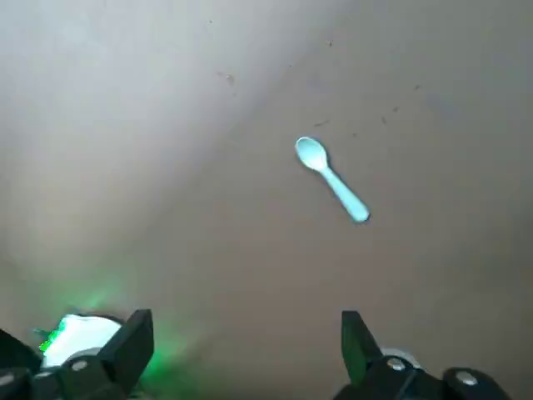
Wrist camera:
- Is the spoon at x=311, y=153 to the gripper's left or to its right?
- Right, no doubt.
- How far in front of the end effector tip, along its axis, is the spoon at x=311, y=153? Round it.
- Approximately 0.31 meters.
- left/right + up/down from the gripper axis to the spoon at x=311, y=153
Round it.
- It's 0.07 meters right and 0.09 meters up in the gripper's frame.
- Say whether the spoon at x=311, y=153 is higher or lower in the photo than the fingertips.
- In the photo, the spoon at x=311, y=153 appears higher than the fingertips.
